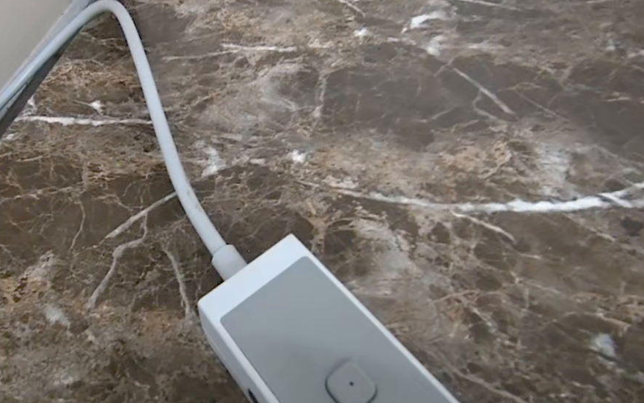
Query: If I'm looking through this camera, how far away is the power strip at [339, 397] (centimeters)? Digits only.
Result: 14.6
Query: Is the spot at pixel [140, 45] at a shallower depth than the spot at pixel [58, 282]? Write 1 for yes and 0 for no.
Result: 0
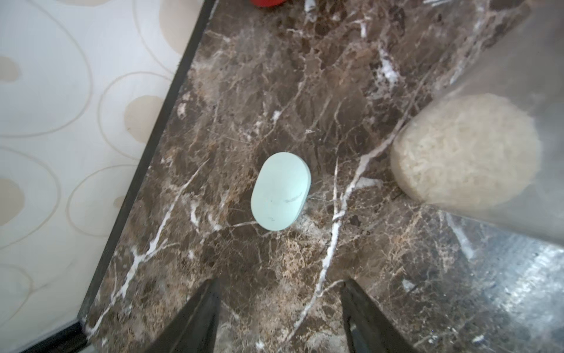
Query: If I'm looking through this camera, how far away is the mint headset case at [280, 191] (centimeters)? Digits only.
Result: 15.1
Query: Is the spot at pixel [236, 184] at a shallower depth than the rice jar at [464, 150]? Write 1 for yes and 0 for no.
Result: 0
